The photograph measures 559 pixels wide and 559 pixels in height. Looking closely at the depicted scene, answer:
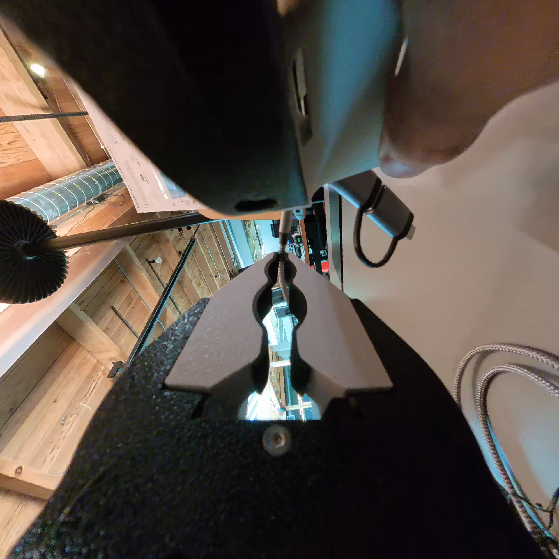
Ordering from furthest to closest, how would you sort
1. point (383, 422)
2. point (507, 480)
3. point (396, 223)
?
1. point (507, 480)
2. point (396, 223)
3. point (383, 422)

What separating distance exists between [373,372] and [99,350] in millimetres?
3631

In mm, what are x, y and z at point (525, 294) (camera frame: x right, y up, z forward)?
(120, -7, 114)

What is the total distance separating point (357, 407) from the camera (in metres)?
0.060

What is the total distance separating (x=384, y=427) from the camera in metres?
0.056

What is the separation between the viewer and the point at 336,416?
0.188 ft

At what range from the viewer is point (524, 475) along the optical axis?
5.24 inches

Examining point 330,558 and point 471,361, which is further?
point 471,361

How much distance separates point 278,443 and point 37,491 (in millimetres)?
3292

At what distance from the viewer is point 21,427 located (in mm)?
2074

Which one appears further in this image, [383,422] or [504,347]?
[504,347]

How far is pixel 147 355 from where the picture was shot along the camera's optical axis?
0.073 m

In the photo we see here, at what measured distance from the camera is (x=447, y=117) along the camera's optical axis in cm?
4.3

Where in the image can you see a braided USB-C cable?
(284, 281)

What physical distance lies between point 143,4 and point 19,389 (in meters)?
3.271

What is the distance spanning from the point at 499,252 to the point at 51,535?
0.186 meters

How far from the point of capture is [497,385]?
0.141 meters

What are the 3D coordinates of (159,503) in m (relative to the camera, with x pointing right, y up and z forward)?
(-0.021, -0.040, 0.041)
